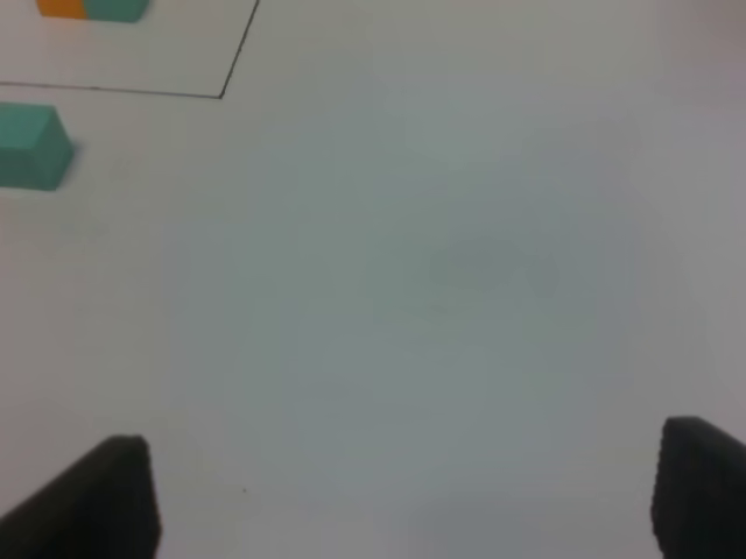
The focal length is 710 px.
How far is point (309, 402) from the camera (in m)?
0.384
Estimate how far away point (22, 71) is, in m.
0.549
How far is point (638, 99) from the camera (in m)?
0.548
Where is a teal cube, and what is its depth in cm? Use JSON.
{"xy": [28, 144], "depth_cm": 45.1}
